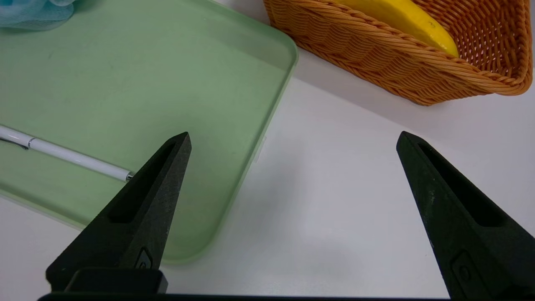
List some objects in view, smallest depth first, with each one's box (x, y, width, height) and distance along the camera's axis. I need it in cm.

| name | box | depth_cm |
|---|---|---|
| white pen | [0, 125, 134, 56] | 21.8 |
| green tray | [0, 0, 298, 263] | 26.2 |
| brown wicker basket | [264, 0, 268, 105] | 30.3 |
| yellow banana | [336, 0, 123, 57] | 31.0 |

